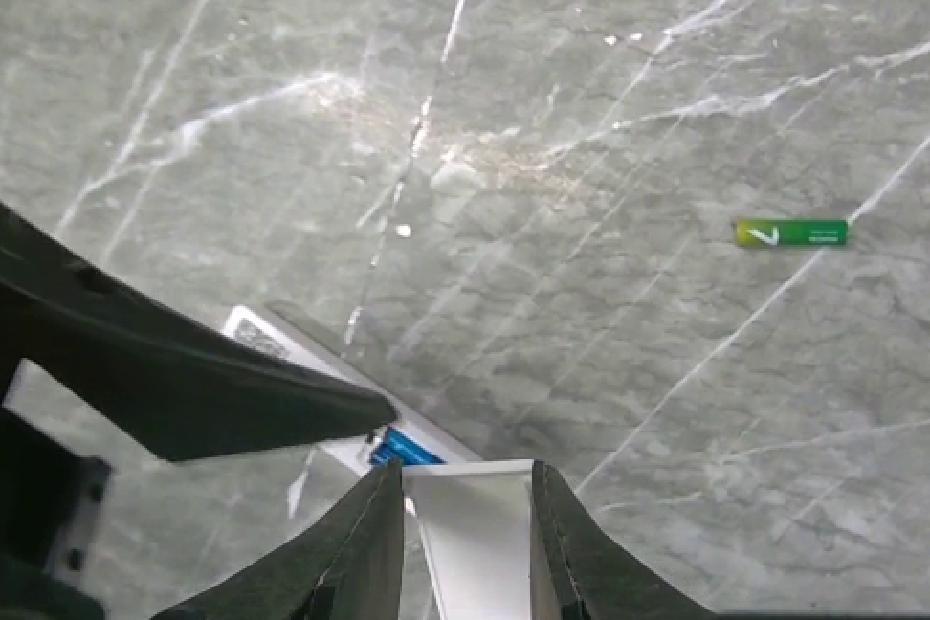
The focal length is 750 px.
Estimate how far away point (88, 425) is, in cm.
40.0
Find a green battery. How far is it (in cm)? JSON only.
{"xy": [752, 232], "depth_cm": 30.4}
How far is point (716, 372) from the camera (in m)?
0.32
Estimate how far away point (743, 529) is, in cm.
32.6
